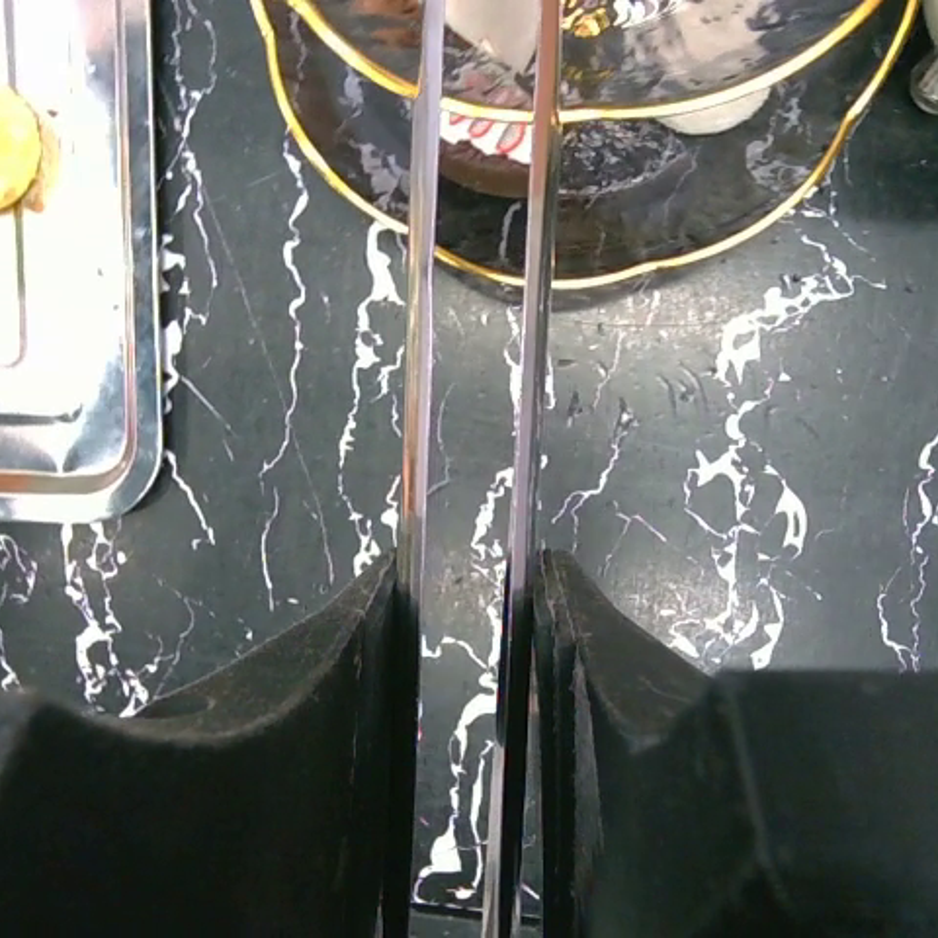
To center the gripper on the tray near x=32, y=303, go left or right? Answer in JSON.
=> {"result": "left"}
Along the gripper's forward direction, how far do the fingertips have left to the tray near x=32, y=303? Report lengths in centimetres. Answer in JSON.
=> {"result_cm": 18.9}
